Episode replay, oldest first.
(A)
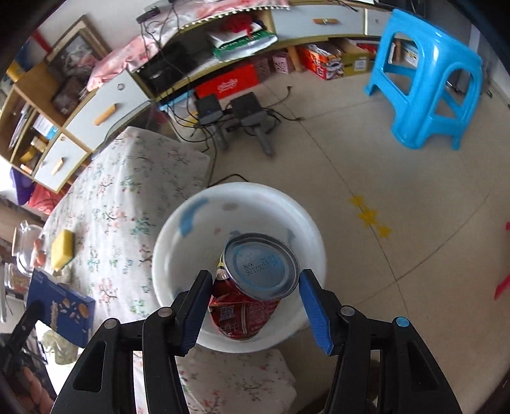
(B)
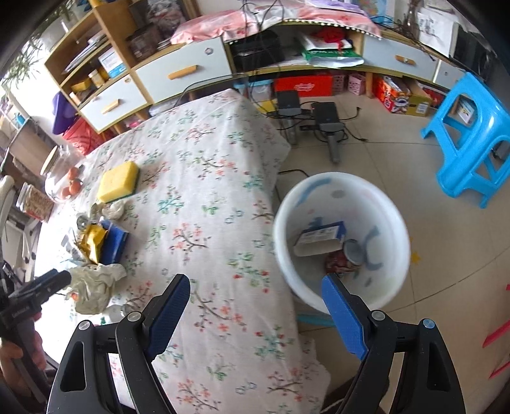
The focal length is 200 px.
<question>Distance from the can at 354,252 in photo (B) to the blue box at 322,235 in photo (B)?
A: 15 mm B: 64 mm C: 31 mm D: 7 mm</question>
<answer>B: 64 mm</answer>
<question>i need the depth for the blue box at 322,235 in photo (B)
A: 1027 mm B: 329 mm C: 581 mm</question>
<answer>B: 329 mm</answer>
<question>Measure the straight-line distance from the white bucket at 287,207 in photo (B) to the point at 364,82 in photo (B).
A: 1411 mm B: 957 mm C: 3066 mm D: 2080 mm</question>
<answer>B: 957 mm</answer>
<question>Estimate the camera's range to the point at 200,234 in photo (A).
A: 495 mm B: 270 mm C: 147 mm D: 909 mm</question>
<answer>B: 270 mm</answer>
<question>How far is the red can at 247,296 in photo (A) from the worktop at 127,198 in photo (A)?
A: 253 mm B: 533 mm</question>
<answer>A: 253 mm</answer>
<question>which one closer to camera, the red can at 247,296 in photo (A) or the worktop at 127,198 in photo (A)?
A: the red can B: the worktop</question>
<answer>A: the red can</answer>
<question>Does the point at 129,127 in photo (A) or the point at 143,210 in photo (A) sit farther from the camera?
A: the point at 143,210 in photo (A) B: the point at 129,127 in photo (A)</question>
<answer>B: the point at 129,127 in photo (A)</answer>
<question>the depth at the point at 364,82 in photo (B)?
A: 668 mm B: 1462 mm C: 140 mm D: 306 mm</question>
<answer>A: 668 mm</answer>
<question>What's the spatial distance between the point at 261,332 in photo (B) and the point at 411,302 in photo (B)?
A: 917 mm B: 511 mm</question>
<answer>B: 511 mm</answer>
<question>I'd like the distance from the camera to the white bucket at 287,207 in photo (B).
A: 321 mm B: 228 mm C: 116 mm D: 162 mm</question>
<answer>B: 228 mm</answer>
